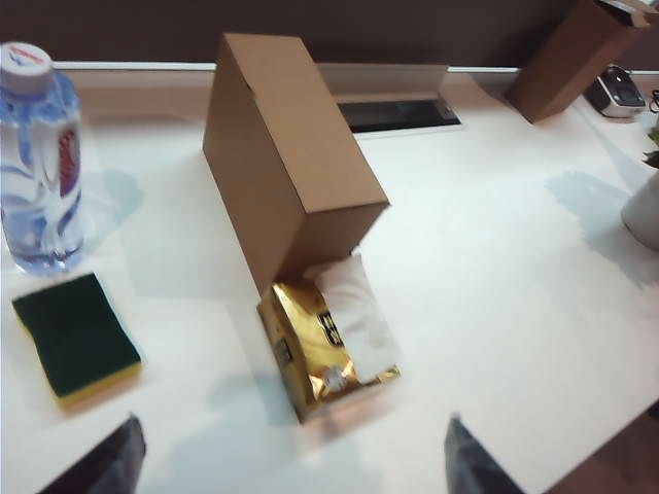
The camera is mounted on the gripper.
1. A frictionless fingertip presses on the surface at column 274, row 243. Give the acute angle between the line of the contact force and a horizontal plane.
3°
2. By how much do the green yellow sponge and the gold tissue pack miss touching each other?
124 mm
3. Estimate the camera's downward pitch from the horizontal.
50°
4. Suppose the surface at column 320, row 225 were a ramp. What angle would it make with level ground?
90°
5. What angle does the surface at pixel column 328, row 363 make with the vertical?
74°
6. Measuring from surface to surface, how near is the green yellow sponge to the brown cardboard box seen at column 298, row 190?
139 mm
